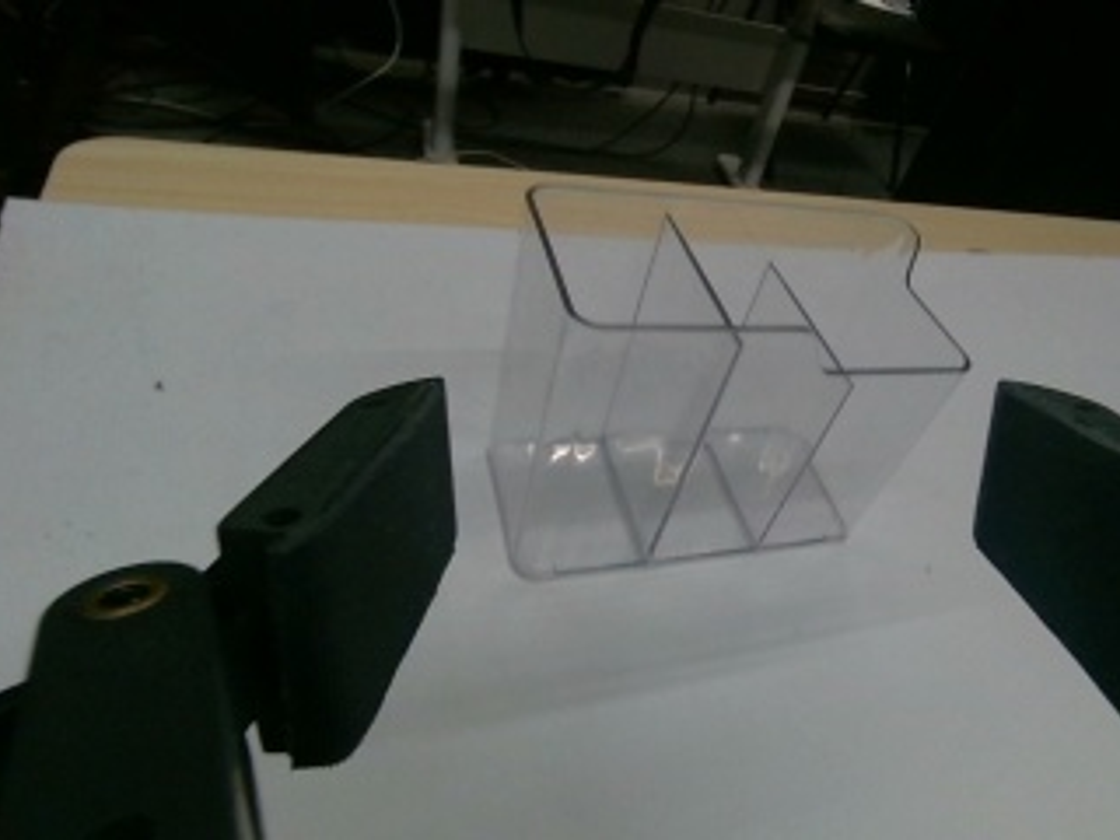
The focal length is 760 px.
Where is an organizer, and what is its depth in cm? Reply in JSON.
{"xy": [736, 365], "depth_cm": 19.5}
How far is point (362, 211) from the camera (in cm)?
38.4
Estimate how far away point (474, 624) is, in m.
0.222
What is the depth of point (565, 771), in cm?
19.9
